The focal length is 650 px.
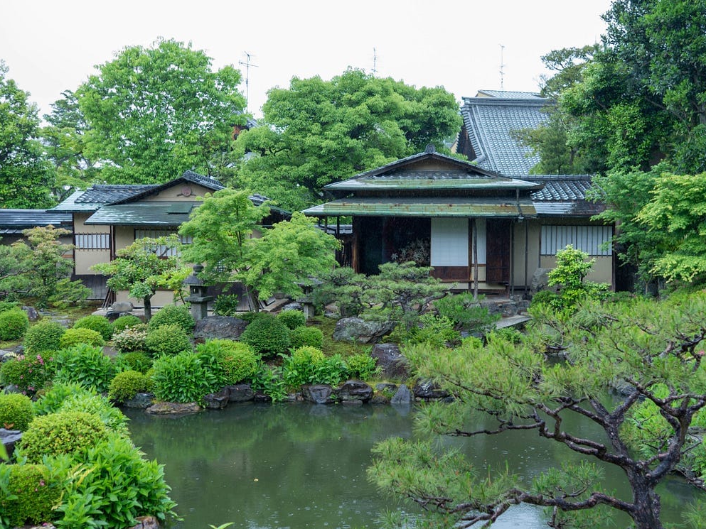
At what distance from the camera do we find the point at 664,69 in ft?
51.2

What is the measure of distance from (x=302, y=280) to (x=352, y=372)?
2151mm

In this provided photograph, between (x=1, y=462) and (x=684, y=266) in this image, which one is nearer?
(x=1, y=462)

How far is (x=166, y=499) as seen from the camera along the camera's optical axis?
23.8 feet

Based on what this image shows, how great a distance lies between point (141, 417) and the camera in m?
11.4

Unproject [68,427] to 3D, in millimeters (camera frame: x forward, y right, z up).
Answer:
(7450, -3249, -1861)

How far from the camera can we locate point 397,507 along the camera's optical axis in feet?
24.7

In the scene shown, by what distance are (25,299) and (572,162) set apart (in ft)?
55.7

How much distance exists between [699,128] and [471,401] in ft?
43.2

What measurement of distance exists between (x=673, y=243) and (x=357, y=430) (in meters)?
8.36

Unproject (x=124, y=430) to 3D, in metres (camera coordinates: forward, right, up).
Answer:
(8.78, -3.09, -2.25)

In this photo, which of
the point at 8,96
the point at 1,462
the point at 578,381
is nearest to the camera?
the point at 578,381

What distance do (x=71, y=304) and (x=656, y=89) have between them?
16278mm

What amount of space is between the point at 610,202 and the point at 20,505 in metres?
13.8

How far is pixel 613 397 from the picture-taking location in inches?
473

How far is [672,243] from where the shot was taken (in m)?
14.1

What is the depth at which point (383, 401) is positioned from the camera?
12.3 m

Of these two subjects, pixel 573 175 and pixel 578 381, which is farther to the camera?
pixel 573 175

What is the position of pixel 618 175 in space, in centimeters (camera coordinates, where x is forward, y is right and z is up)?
(1469, 608, 203)

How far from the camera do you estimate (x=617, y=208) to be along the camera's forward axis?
637 inches

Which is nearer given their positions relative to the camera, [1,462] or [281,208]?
[1,462]

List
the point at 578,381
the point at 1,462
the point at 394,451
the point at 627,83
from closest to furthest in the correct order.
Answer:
the point at 578,381, the point at 394,451, the point at 1,462, the point at 627,83

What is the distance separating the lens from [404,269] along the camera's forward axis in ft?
45.2
